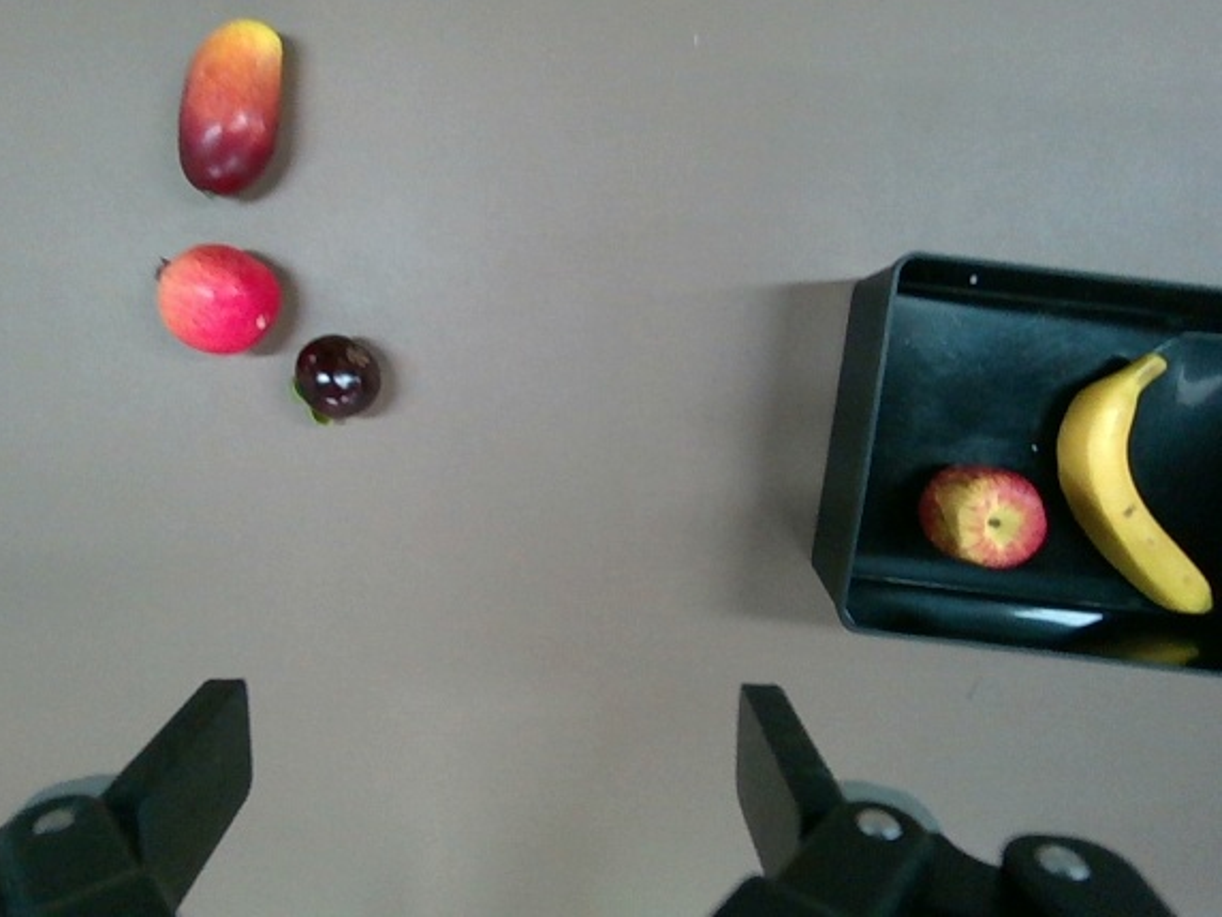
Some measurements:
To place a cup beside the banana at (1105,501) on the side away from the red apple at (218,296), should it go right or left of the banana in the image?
Right.
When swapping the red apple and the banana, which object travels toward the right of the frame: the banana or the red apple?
The red apple.
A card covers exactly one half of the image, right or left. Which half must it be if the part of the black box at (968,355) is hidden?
Right.
